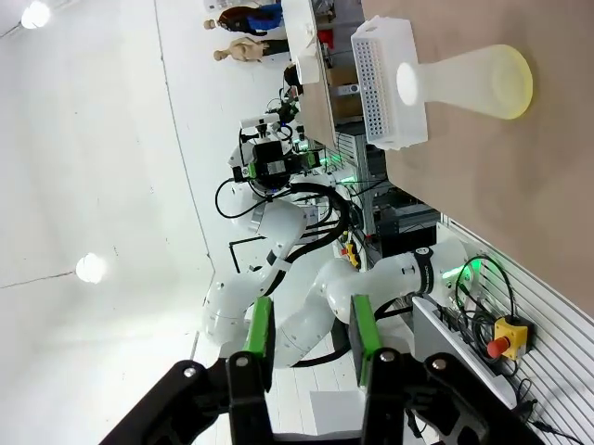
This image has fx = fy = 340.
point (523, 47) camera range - 0.315 meters
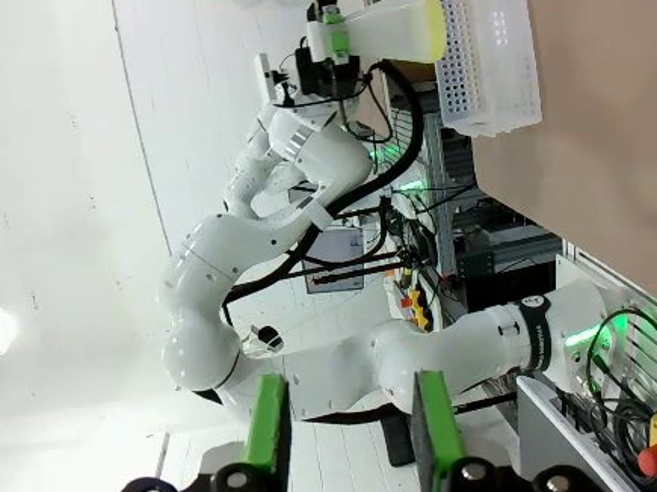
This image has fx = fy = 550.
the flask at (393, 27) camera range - 0.668 meters
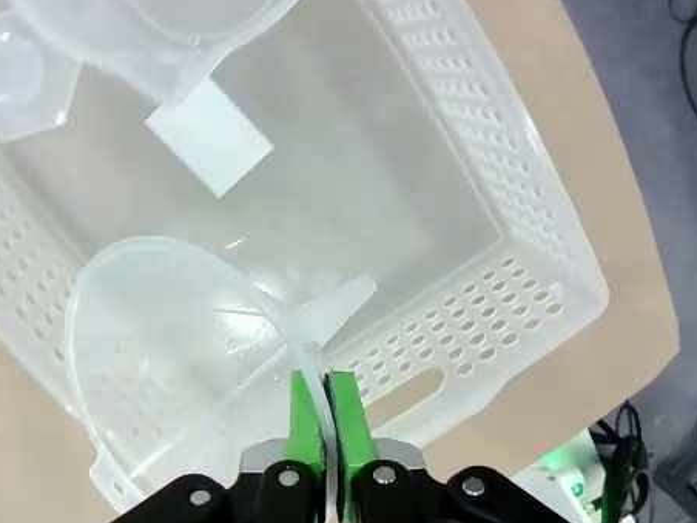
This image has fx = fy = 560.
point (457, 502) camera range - 0.096 meters
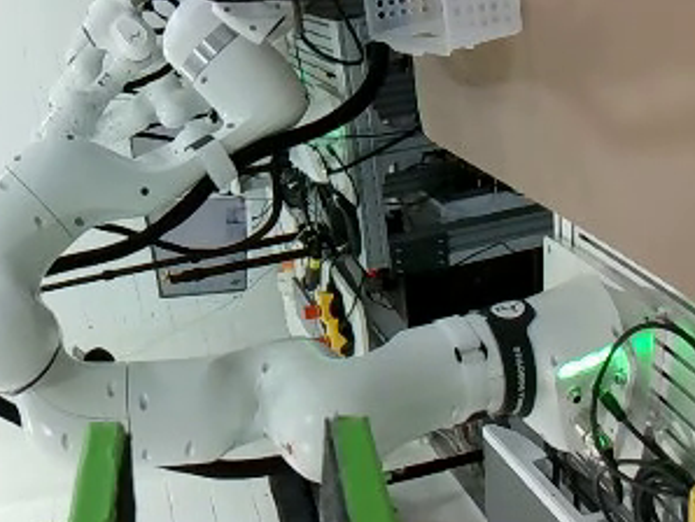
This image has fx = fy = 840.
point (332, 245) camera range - 1.966 meters
